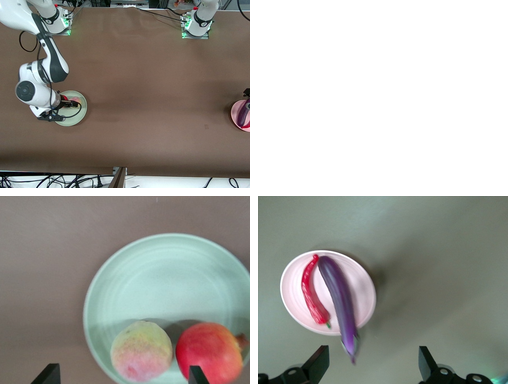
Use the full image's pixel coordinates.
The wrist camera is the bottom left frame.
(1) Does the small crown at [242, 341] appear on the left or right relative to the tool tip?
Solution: Right, I think.
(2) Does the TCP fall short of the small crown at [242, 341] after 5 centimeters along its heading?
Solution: Yes.
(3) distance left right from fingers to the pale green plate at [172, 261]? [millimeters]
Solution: Best guess: 53 millimeters to the right.
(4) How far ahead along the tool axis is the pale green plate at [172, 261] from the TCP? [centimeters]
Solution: That'd be 12.8 centimeters.
